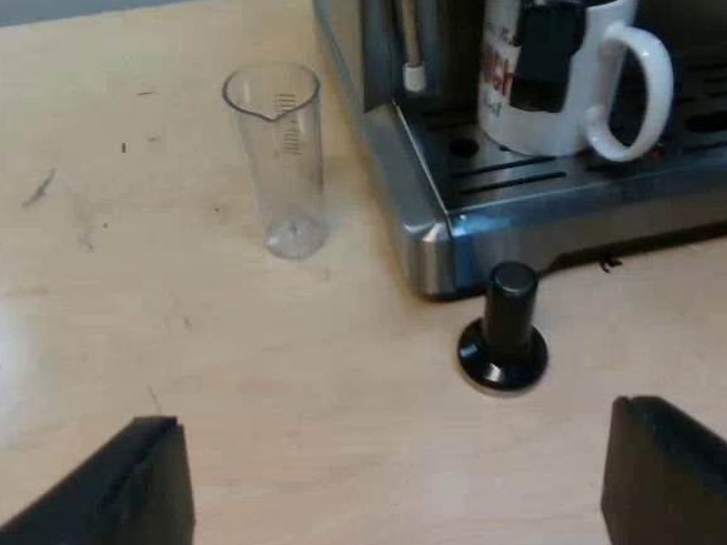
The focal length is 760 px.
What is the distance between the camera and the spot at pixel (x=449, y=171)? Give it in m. Looks like 0.447 meters.
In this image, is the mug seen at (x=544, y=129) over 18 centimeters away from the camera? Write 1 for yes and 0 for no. 1
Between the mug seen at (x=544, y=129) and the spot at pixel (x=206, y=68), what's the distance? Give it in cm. Roughly 31.1 centimeters in a straight line.
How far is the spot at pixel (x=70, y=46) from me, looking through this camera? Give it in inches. Around 25.8 inches.
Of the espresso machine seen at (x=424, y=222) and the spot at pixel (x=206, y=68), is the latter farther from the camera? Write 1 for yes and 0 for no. 1
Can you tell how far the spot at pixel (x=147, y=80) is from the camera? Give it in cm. About 61.7 centimeters.
